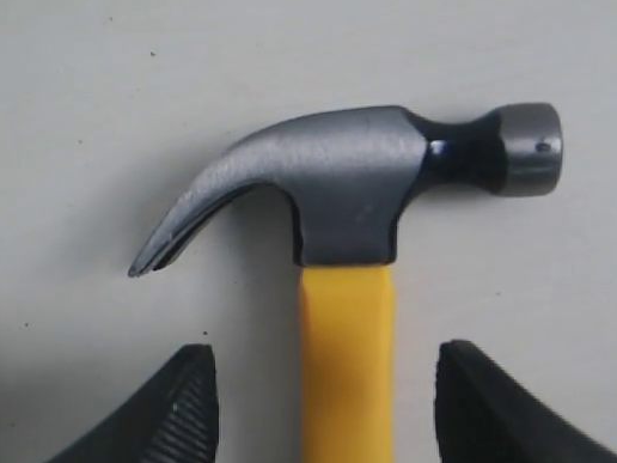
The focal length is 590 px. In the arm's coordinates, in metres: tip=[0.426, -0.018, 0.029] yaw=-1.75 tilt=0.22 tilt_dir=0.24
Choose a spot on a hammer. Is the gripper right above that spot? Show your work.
Hammer: pixel (346, 269)
Spot straight below the gripper: (336, 336)
Error right in the picture ~ 0.002 m
Error up in the picture ~ 0.018 m
Picture right, in the arm's axes = (cos(yaw), sin(yaw)) = (cos(-1.75), sin(-1.75)) = (-0.178, -0.984)
Picture up, in the arm's axes = (-sin(yaw), cos(yaw)) = (0.984, -0.178)
Move = error right * picture right + error up * picture up = 0.002 * (-0.178, -0.984) + 0.018 * (0.984, -0.178) = (0.017, -0.005) m
Target = tip + move = (0.426, -0.018) + (0.017, -0.005) = (0.443, -0.023) m
Length of the move = sqrt(0.017**2 + (-0.005)**2) = 0.018 m
Lined up (within 0.02 m)? 0.018 < 0.02, so yes
